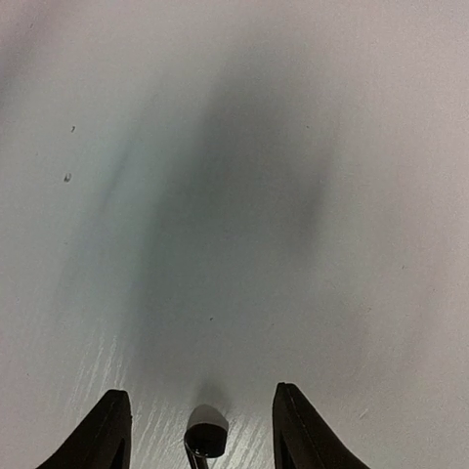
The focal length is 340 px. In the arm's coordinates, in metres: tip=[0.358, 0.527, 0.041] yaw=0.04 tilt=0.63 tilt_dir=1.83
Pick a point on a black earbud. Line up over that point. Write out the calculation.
Black earbud: pixel (207, 432)
Where the gripper would land: (213, 374)
Gap right in the image ~ -0.003 m
Gap up in the image ~ -0.026 m
Image right, in the arm's axes = (cos(yaw), sin(yaw)) = (cos(0.04), sin(0.04)) = (0.999, 0.040)
Image up, in the arm's axes = (-sin(yaw), cos(yaw)) = (-0.040, 0.999)
Move = gap right * image right + gap up * image up = -0.003 * (0.999, 0.040) + (-0.026) * (-0.040, 0.999) = (-0.002, -0.026) m
Goal = tip + move = (0.358, 0.527) + (-0.002, -0.026) = (0.356, 0.501) m
Length of the move = sqrt((-0.002)**2 + (-0.026)**2) = 0.026 m
Already lined up (within 0.02 m)? 0.026 >= 0.02, so no
